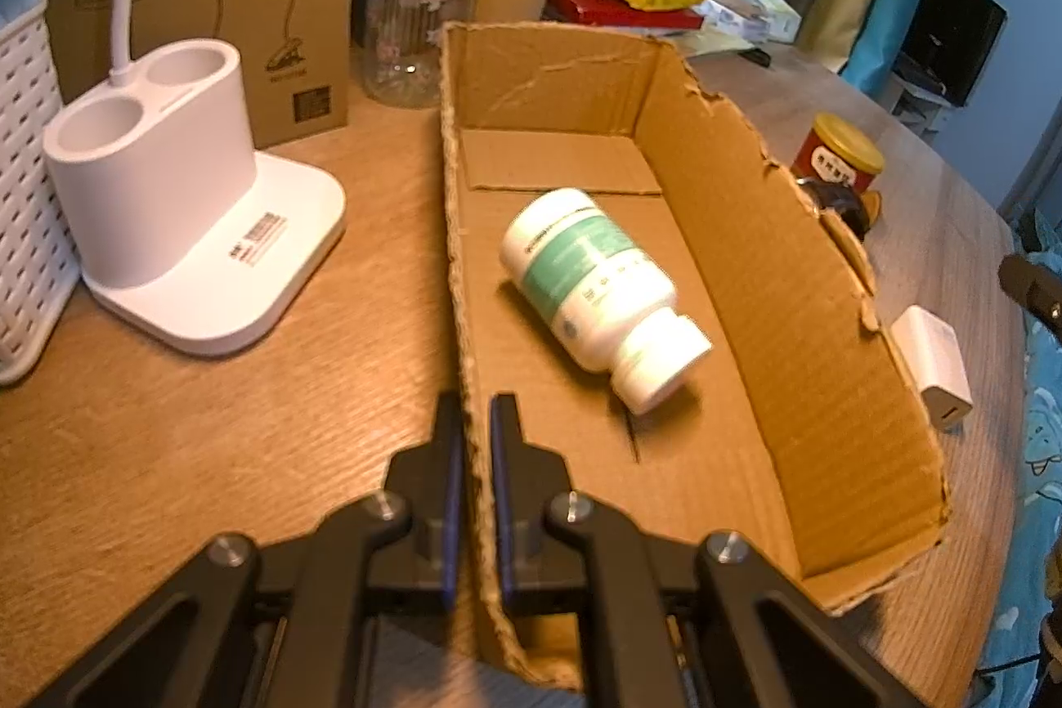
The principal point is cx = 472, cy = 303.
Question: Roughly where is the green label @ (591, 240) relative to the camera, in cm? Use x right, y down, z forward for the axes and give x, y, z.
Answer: (3.9, -1.4, 16.3)

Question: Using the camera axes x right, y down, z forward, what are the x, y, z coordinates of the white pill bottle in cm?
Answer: (4.0, 0.2, 15.8)

